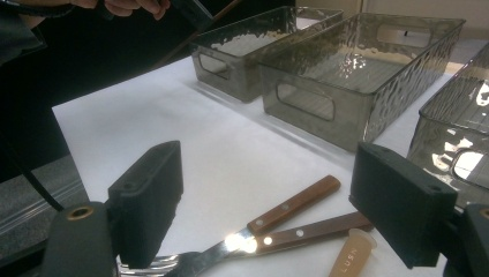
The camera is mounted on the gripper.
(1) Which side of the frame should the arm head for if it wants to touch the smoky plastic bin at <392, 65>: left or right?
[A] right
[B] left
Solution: [A] right
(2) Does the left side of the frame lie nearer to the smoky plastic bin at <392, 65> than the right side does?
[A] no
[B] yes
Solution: [A] no
